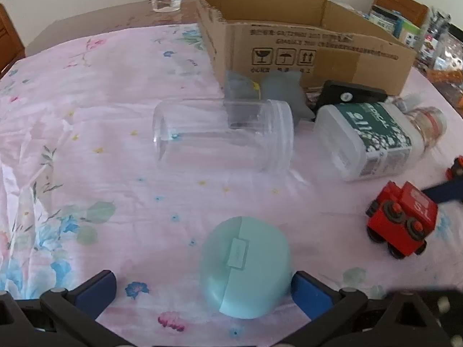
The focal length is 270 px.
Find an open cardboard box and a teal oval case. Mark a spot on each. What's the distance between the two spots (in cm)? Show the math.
Open cardboard box: pixel (301, 42), depth ~ 20.7 cm
Teal oval case: pixel (245, 265), depth ~ 12.8 cm
Difference in the image plane ~ 19.9 cm
Depth difference = 20.7 - 12.8 = 7.9 cm
Total distance = sqrt(difference in the image plane**2 + depth difference**2) = sqrt(19.9**2 + 7.9**2) = 21.4 cm
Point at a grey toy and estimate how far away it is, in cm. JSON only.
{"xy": [265, 89], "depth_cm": 19.8}
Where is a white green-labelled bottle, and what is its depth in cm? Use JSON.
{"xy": [369, 136], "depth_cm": 16.4}
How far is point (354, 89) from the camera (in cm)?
19.0
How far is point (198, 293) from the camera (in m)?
0.15
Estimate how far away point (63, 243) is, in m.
0.16
